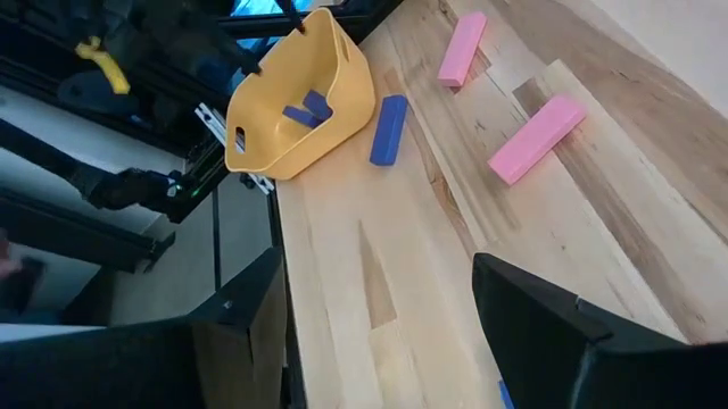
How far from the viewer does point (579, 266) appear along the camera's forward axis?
252 millimetres

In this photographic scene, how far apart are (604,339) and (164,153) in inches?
121.67

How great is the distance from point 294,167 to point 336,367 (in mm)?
244

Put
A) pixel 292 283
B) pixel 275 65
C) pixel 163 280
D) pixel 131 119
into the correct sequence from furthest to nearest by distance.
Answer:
pixel 163 280, pixel 131 119, pixel 275 65, pixel 292 283

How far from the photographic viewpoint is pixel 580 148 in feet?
0.898

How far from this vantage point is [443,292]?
0.312 m

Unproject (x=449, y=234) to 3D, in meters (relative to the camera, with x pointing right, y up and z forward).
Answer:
(0.069, -0.026, 0.324)

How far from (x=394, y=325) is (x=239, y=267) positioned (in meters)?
1.959

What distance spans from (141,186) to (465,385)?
60.5 cm

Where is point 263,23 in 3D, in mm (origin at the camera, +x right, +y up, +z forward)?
(-130, 220, 444)

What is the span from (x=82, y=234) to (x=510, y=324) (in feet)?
10.870

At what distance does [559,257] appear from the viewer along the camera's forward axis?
262 mm

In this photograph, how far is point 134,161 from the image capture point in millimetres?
2576

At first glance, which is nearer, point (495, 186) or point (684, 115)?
point (684, 115)

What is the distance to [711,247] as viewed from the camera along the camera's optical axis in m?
0.211

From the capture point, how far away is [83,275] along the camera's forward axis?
11.003 ft

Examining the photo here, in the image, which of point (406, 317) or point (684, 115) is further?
point (406, 317)

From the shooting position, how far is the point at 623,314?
0.228 meters

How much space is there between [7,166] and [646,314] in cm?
313.3

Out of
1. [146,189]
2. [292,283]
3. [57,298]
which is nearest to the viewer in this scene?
[292,283]

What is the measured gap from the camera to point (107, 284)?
351.1 cm

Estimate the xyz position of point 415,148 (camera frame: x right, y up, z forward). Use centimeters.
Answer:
(4.6, 5.8, 38.0)

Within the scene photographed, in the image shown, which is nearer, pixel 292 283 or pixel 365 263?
pixel 365 263
